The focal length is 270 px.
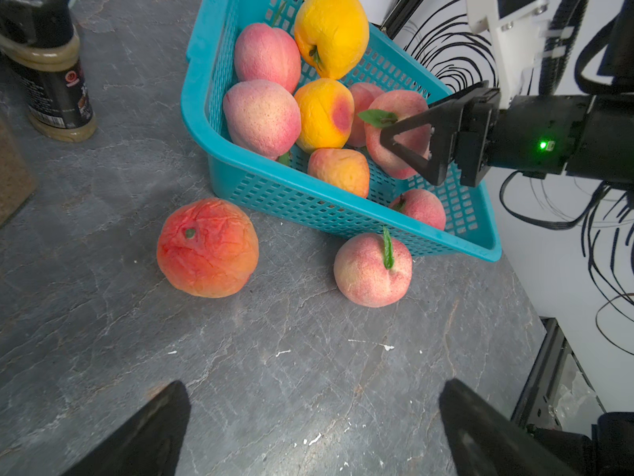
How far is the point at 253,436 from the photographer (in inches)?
8.21

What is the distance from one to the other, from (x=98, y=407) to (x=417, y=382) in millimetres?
305

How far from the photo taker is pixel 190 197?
0.248 meters

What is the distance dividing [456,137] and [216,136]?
19.2 cm

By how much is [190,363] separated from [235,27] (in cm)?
30.7

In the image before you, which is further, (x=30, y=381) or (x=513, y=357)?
(x=513, y=357)

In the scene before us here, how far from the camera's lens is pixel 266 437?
213 mm

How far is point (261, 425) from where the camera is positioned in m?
0.214

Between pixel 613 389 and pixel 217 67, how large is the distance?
85.4 centimetres

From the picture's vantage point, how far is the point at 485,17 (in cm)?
20.8

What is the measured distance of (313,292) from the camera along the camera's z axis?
28.3cm

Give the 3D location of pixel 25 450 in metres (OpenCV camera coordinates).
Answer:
(-0.165, 0.112, 0.147)

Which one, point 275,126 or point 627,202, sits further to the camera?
point 627,202

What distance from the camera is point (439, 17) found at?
0.603m

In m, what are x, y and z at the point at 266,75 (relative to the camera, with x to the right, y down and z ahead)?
(-0.053, -0.159, 0.278)

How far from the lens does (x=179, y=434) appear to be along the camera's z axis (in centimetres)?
8.8

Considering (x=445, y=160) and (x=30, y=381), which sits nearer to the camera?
(x=30, y=381)

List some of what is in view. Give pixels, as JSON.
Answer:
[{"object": "basket", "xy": [326, 205]}]
